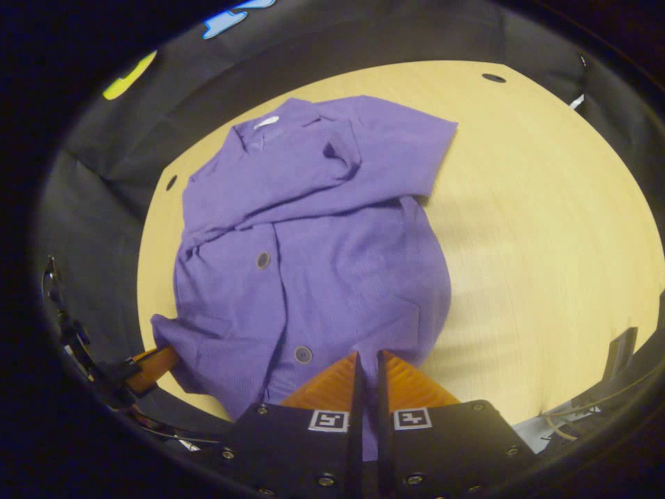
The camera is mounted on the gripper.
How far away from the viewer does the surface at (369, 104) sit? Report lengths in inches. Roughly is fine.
Its depth is about 11 in.

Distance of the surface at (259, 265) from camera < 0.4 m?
Yes

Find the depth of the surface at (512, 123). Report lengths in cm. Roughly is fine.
20 cm, roughly.

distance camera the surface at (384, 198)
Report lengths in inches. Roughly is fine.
The surface at (384, 198) sits about 8 in away.

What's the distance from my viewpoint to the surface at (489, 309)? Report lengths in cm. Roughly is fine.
That's 15 cm.

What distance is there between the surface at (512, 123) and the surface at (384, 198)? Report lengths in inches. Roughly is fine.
Roughly 11 in.

